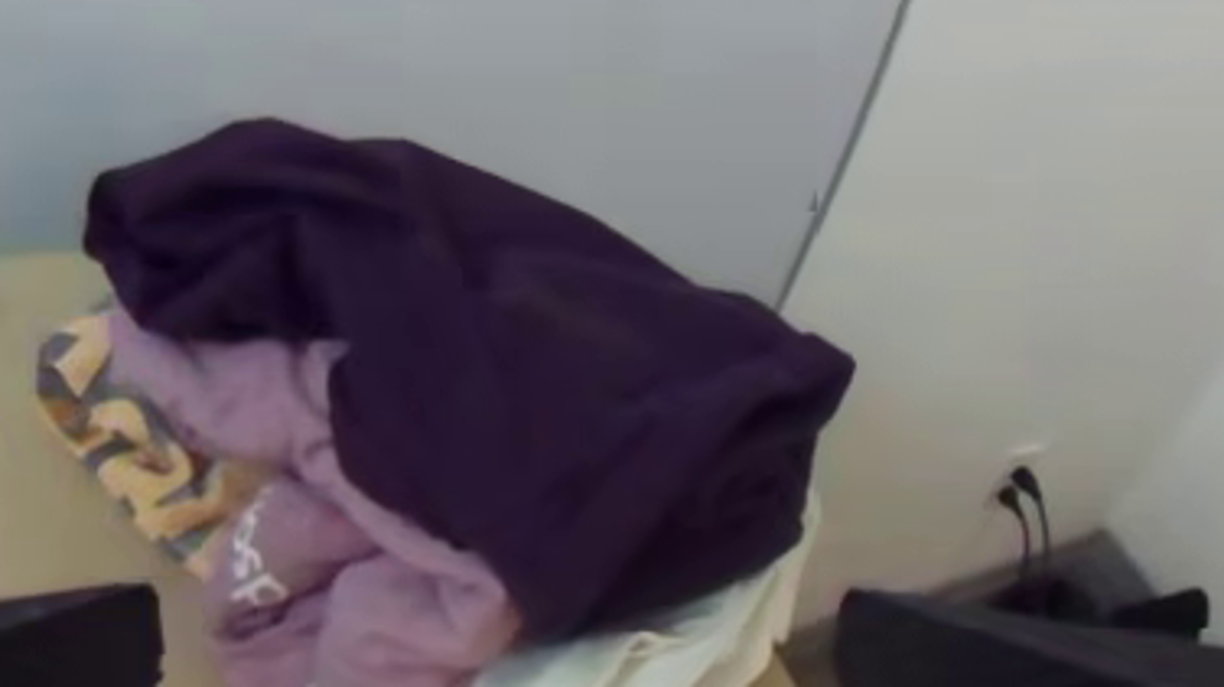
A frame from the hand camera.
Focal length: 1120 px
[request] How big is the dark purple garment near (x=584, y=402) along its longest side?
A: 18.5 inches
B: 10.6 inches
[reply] B
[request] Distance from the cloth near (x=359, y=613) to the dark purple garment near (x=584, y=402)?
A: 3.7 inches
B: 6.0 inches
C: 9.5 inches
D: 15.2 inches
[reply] A
